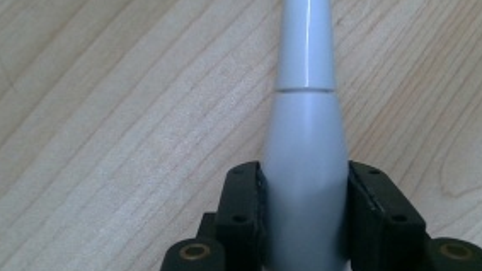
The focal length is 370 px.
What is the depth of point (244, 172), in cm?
9.6
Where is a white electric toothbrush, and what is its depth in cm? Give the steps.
Pixel: (304, 179)
Edges: (263, 172), (348, 172)
Size in the image = 348 - 263 = 85 px
Actual size: about 2.2 cm
Distance from the camera = focal length * actual size / size in the image = 370 * 2.2 / 85 = 9.6 cm
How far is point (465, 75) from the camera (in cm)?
12.8
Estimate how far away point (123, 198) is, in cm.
12.4
